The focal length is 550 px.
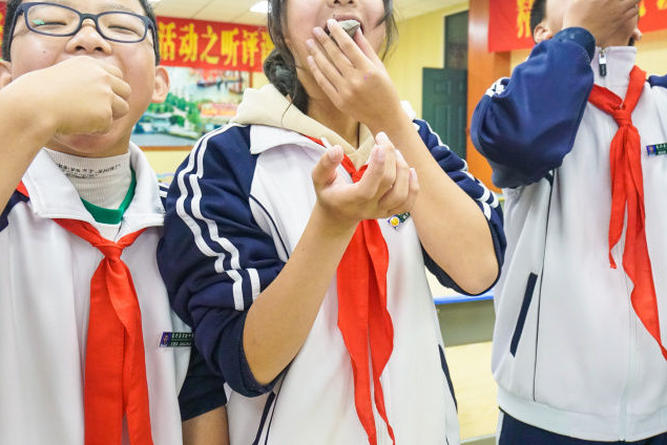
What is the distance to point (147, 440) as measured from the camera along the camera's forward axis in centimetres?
82

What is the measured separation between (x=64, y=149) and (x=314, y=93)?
408 mm

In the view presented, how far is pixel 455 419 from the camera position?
0.93m

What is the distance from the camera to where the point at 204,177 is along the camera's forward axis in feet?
2.73

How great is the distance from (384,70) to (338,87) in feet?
0.24

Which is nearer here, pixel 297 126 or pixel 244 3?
pixel 297 126

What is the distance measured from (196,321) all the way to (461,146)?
23.1 feet

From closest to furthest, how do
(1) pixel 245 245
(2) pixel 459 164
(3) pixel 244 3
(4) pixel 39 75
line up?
(4) pixel 39 75, (1) pixel 245 245, (2) pixel 459 164, (3) pixel 244 3

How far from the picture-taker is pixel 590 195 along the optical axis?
1.08 metres

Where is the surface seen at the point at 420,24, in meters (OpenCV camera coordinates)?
(1.37, -3.12, 8.45)

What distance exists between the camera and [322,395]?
2.64 ft

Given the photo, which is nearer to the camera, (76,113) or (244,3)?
(76,113)

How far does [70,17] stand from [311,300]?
0.56 meters

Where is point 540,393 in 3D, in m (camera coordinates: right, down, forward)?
(0.40, 0.32, 1.08)

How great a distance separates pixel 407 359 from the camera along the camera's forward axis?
854 mm

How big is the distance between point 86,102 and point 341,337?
468 mm

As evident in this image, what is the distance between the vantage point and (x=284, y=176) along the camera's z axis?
85 cm

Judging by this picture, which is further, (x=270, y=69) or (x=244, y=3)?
(x=244, y=3)

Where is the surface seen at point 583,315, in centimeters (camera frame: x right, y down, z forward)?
(47, 17, 105)

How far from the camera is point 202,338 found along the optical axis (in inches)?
30.9

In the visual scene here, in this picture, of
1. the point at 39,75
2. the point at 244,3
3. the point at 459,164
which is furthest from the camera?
the point at 244,3

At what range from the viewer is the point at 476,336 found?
2202mm

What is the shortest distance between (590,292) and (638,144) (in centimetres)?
30
